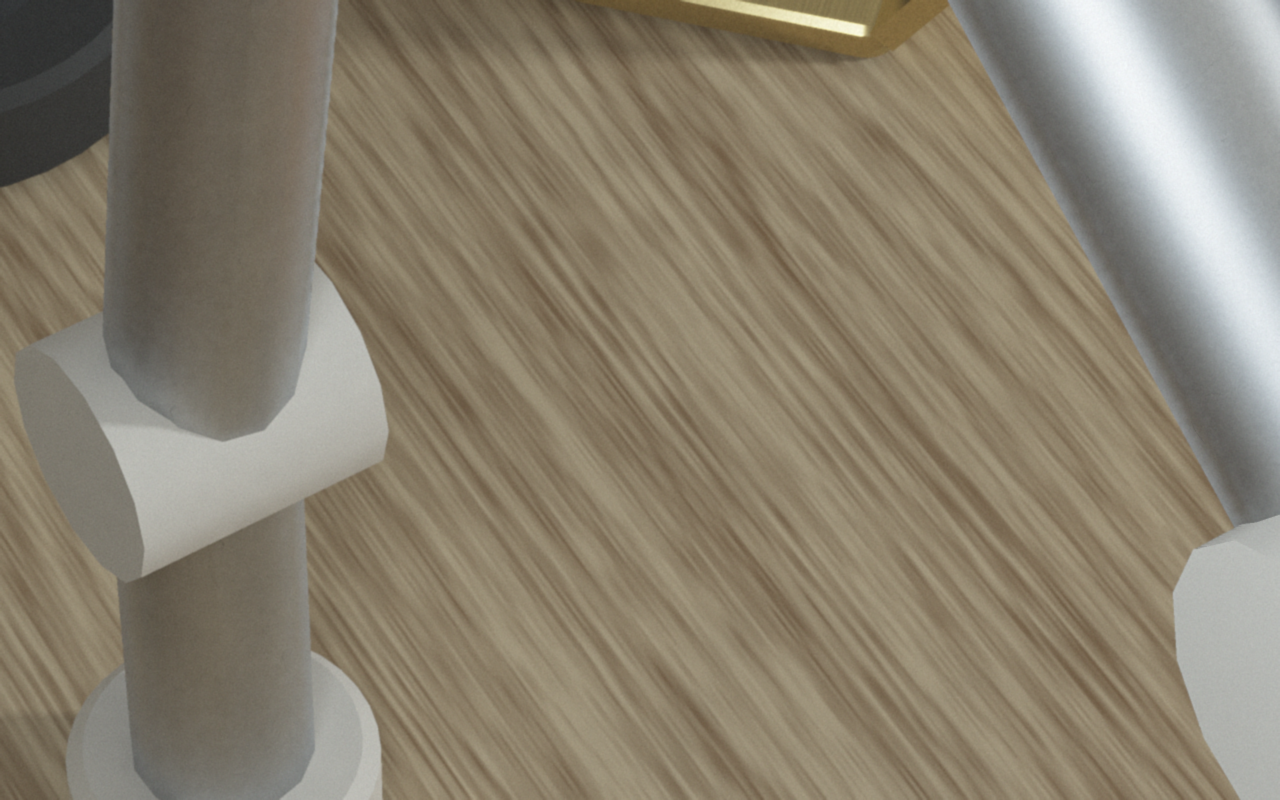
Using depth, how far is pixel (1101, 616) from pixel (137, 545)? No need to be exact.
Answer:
0.3 m.
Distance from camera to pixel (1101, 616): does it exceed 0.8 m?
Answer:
Yes.
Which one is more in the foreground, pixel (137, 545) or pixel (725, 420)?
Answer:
Pixel (137, 545).
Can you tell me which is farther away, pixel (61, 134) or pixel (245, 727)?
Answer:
Pixel (61, 134).
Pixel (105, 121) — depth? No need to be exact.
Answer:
1.4 m.
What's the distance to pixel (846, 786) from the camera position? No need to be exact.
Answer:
1.2 m.
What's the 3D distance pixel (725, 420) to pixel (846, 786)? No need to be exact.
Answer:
0.1 m.
